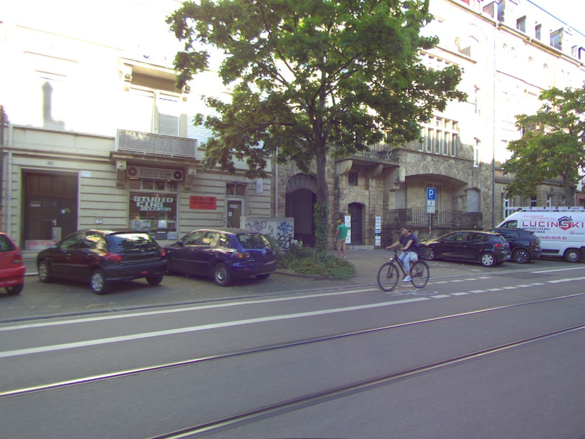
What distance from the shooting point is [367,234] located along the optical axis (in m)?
21.0

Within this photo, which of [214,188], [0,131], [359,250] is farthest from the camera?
[359,250]

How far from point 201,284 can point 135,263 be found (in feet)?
5.34

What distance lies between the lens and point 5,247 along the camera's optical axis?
7921mm

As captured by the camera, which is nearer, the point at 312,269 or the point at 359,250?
the point at 312,269

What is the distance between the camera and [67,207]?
618 inches

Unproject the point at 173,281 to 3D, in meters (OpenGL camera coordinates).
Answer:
(-3.13, -1.57, -9.66)

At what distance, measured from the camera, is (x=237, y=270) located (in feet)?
30.7

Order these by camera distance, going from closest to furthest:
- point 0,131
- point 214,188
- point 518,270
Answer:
point 518,270 < point 0,131 < point 214,188

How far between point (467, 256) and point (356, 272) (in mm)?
8052

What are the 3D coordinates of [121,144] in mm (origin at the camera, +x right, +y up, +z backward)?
(-6654, 2806, -14393)

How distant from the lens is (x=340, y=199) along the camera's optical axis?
20035 millimetres

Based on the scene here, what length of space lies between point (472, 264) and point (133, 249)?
12.4 m

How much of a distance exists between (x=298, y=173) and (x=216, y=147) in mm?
7818

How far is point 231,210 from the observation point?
71.5 feet

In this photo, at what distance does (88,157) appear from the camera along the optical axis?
1481cm

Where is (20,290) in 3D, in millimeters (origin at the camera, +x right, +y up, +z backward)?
(-6109, -1529, -8412)

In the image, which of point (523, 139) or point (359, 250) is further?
point (523, 139)

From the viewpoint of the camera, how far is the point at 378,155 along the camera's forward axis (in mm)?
21984

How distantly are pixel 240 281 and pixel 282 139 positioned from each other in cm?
648

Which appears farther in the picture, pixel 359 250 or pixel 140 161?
pixel 359 250

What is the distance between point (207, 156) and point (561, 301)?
38.5ft

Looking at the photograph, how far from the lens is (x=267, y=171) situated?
1835 centimetres
